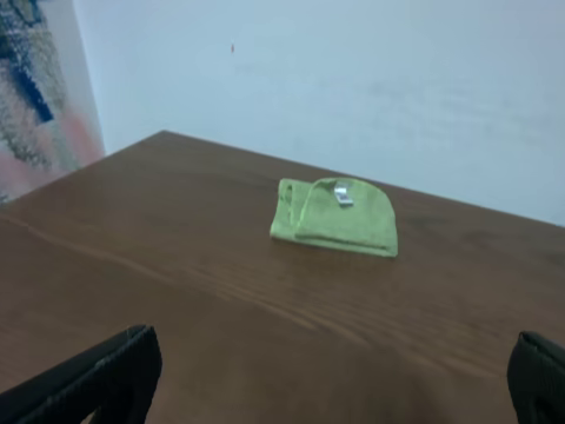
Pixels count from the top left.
How far do I shift left or right to line up with the green cloth @ (320, 223)?
Left: 1.5 centimeters

How far forward must the end effector still travel before its fingertips draw even with the green cloth @ (320, 223)?
36.4 centimeters

